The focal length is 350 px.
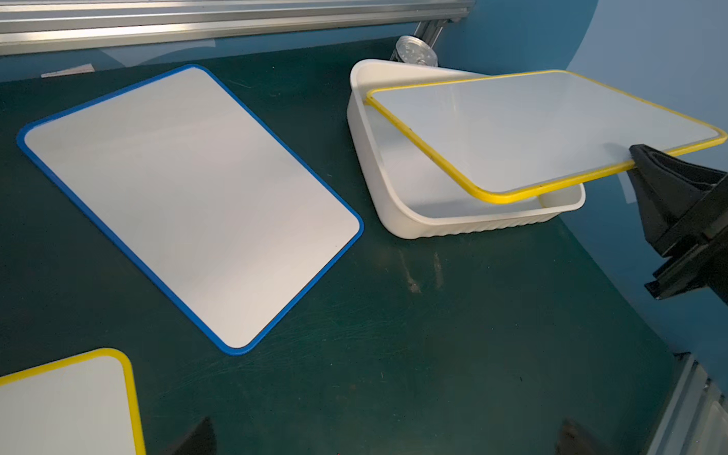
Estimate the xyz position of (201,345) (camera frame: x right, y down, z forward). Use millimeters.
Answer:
(-144, 99, 318)

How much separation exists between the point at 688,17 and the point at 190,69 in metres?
0.620

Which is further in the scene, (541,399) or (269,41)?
(269,41)

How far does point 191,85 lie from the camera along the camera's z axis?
430 millimetres

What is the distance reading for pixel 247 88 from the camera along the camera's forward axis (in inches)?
18.01

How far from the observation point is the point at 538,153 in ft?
0.888

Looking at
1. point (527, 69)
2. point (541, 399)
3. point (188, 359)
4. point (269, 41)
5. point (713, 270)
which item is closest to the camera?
point (713, 270)

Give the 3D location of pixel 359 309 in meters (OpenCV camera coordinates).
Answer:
(-0.004, 0.084, 0.379)

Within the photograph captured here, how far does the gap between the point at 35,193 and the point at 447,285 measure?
424 millimetres

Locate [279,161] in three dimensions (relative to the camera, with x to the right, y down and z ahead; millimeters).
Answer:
(-101, -74, 425)

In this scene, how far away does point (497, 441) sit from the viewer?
365mm

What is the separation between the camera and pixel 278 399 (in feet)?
1.043

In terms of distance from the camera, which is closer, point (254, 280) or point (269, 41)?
point (254, 280)

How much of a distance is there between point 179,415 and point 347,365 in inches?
5.78

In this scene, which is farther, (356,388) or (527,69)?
(527,69)

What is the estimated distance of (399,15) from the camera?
54.7 cm

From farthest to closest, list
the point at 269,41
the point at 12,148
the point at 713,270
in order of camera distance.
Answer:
the point at 269,41, the point at 12,148, the point at 713,270

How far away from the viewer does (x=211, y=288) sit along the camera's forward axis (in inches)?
13.37

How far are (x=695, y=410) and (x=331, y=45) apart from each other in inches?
29.53

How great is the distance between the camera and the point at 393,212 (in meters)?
0.391

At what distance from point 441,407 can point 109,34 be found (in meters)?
0.480

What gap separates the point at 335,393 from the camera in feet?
1.100

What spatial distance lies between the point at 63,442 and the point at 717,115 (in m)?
0.738
